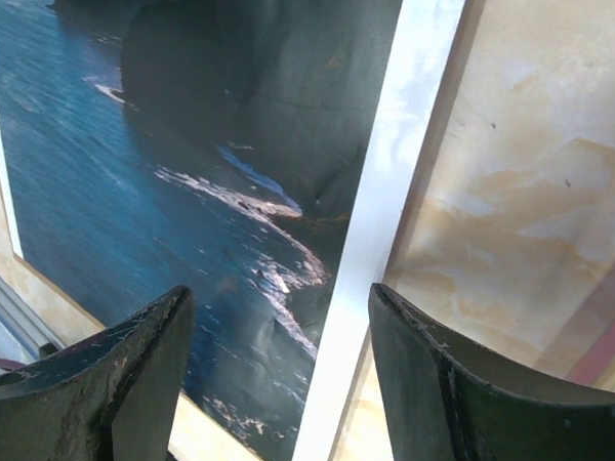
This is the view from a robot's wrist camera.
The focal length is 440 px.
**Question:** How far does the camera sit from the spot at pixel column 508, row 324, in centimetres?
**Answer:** Around 13.2 cm.

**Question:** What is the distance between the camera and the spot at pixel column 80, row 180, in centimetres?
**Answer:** The depth is 24.9 cm.

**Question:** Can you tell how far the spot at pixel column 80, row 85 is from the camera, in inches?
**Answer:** Somewhere near 8.6 in.

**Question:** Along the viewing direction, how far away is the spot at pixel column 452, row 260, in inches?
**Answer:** Depth: 5.3 in.

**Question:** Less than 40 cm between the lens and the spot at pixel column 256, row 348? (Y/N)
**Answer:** Y

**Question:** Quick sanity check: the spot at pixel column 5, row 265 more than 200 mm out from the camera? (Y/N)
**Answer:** Y

